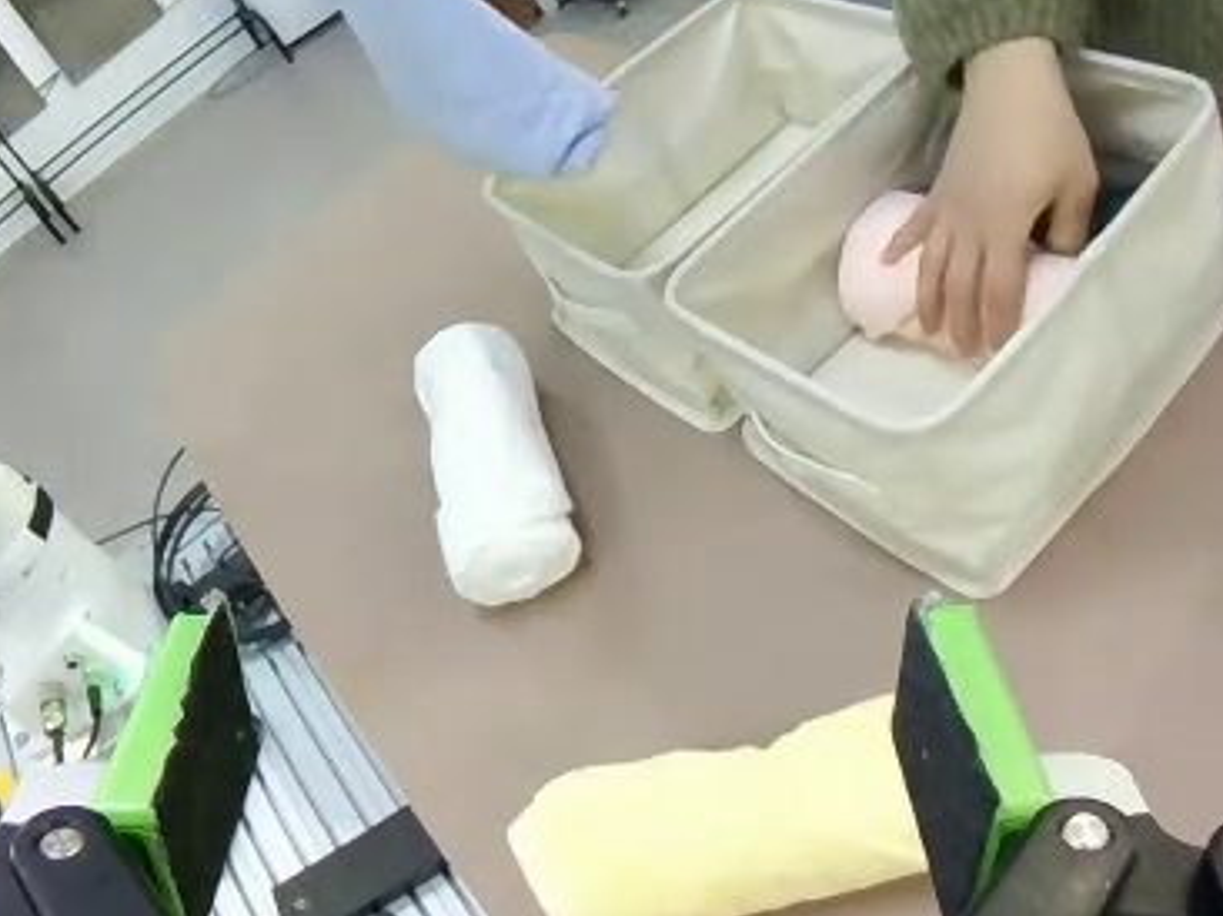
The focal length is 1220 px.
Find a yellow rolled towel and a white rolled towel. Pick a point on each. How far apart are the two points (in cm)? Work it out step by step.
Yellow rolled towel: at (730, 814), depth ≈ 50.9 cm
White rolled towel: at (492, 459), depth ≈ 76.3 cm
Offset in the image plane ≈ 17.5 cm
Depth offset = 76.3 − 50.9 = 25.4 cm
Straight-line distance = √(offset in the image plane² + depth offset²) = √(17.5² + 25.4²) = 30.8 cm
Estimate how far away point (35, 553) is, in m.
1.013
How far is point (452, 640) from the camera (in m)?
0.766
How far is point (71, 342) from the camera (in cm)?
341.0
